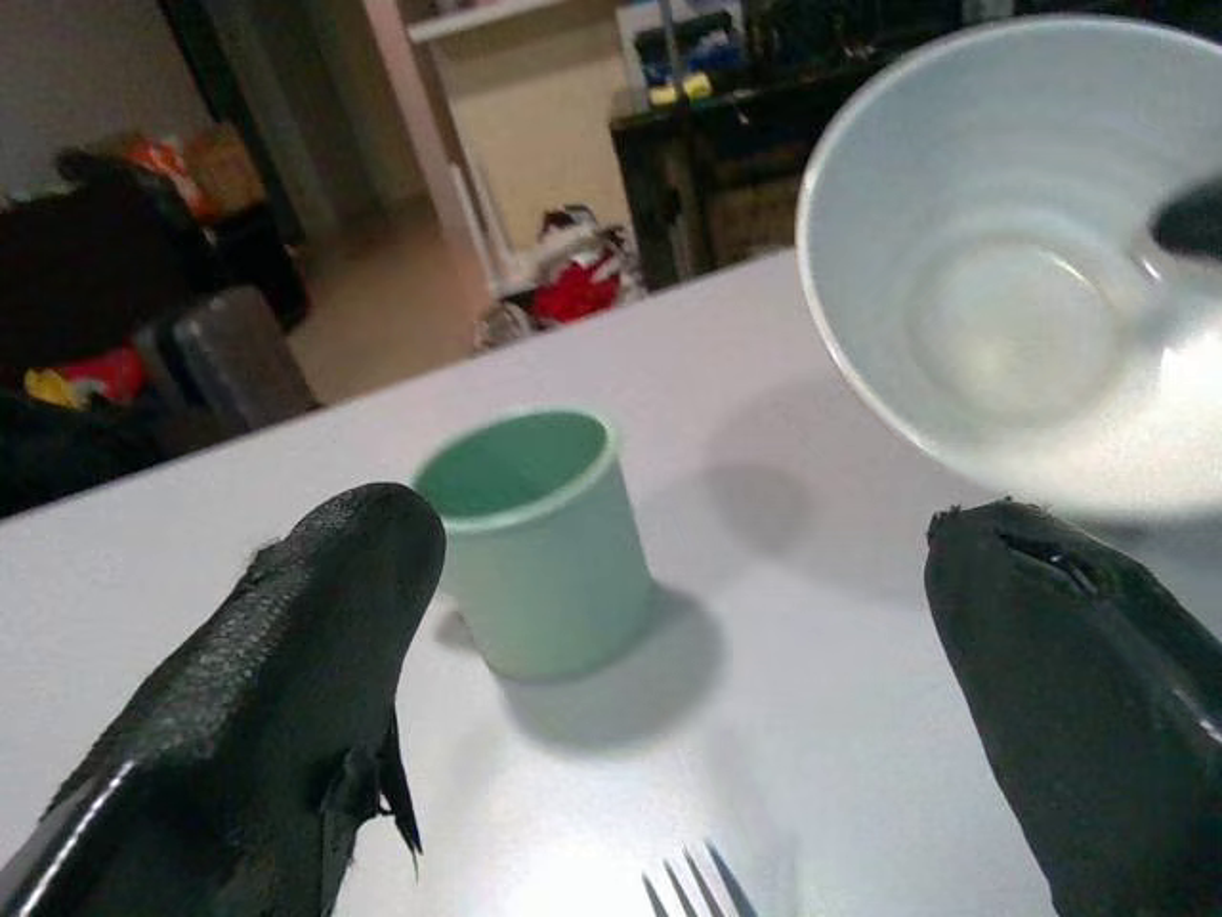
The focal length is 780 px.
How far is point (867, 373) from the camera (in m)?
0.232
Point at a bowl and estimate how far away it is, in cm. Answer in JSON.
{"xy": [1030, 266], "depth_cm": 27.6}
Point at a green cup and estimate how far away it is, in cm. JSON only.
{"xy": [535, 535], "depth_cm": 25.9}
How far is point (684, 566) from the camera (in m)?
0.337
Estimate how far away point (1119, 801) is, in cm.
6.7
